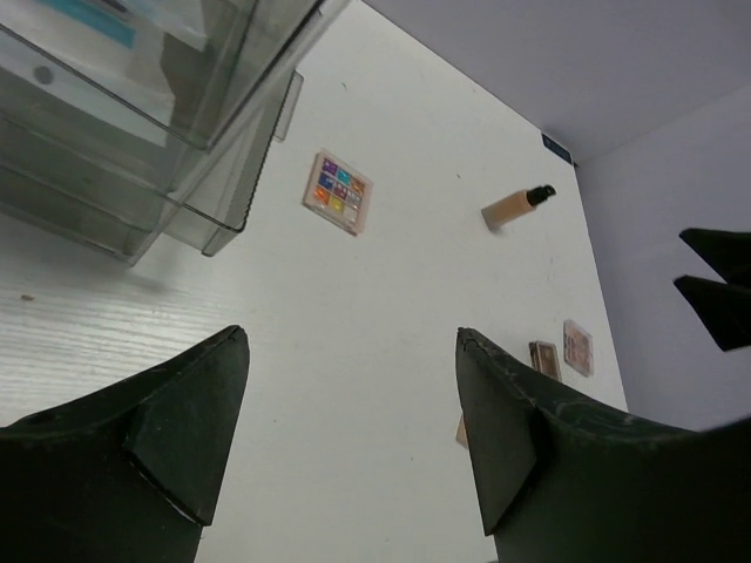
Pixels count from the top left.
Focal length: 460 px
Query: Which way must you shift to be aligned with the colourful square palette seen at [338, 192]: left or right? Reply in plain English.
Result: That's left.
Query: Would the gripper still be short of the colourful square palette seen at [338, 192] after advancing 500 millimeters in the direction it points? Return a boolean.
Result: false
